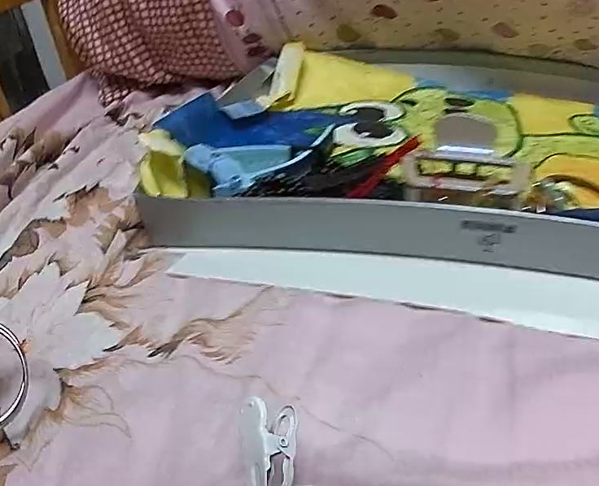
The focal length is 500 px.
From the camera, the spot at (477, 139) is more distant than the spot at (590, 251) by 0.048 m.
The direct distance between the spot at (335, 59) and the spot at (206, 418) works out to 0.346 m.
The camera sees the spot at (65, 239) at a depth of 0.298 m.
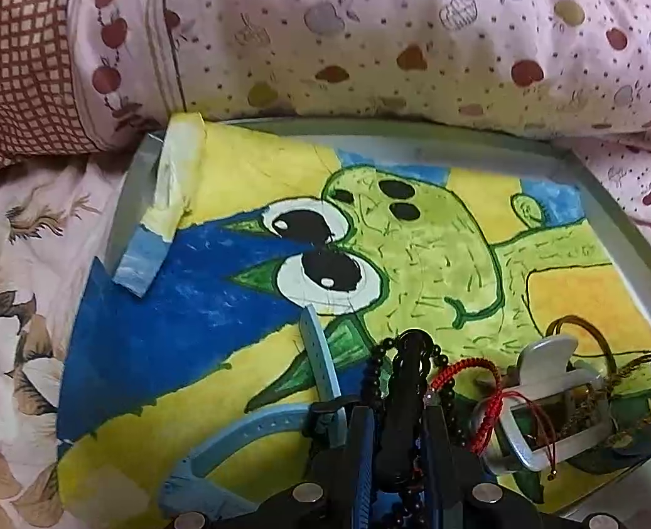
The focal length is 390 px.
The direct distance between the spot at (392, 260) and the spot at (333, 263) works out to 0.034 m.
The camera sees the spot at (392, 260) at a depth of 0.213 m.
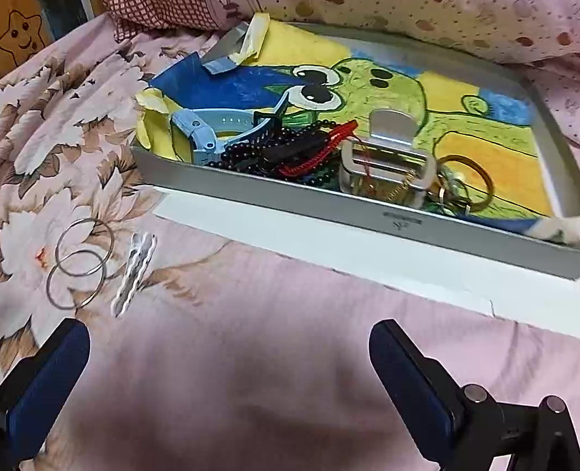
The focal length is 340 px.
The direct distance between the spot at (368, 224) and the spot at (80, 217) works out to 0.193 m.
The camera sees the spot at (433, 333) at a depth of 0.167 m.
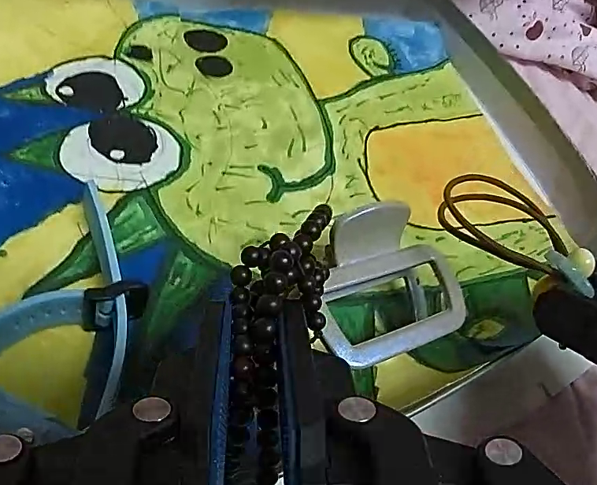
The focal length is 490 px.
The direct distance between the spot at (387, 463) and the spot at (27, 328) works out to 0.120 m.
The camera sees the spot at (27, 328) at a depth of 0.136 m.
